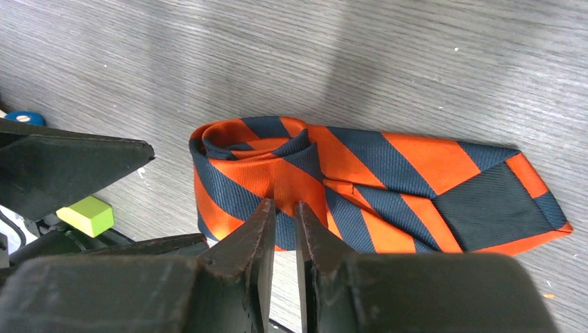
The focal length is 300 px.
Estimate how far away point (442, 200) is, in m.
0.15
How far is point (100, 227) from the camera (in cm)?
29.5
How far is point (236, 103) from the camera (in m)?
0.18
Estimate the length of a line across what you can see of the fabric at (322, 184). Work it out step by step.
Physical span ≈ 16.8 cm
Edge pixels: (194, 181), (549, 190)
Apparent span = √((549 - 194)² + (190 - 181)²) = 355 px
